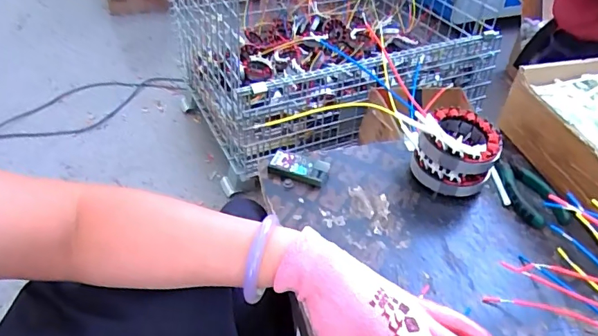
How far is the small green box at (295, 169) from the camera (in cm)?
54.7
